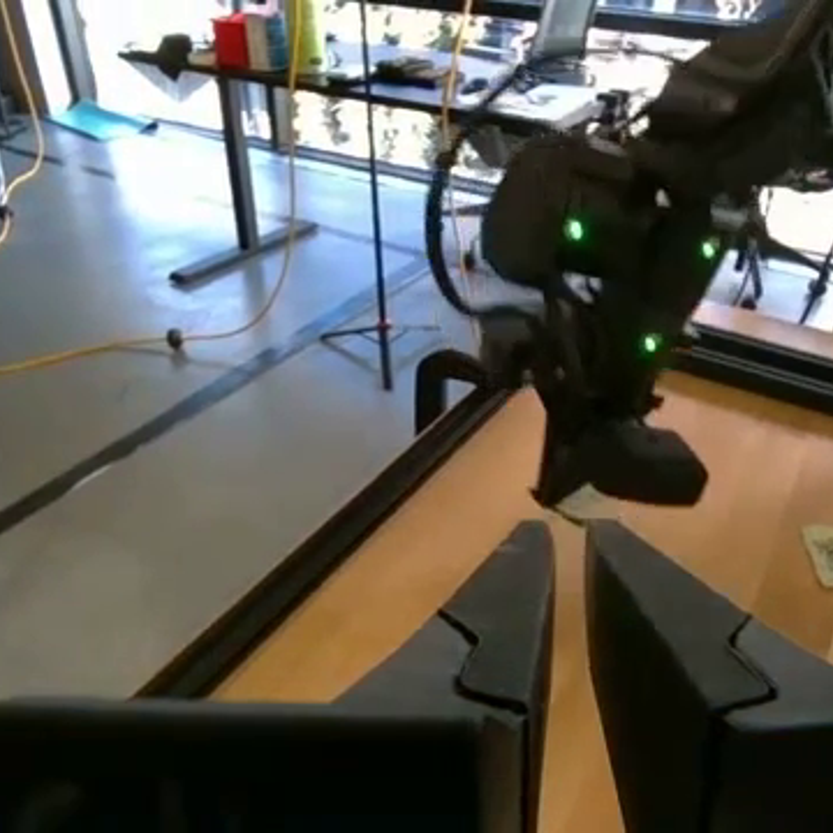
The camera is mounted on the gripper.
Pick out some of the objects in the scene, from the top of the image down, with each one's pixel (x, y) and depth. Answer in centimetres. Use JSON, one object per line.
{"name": "red box", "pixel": [230, 33], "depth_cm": 222.4}
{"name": "black tripod stand", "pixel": [382, 332], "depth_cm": 253.3}

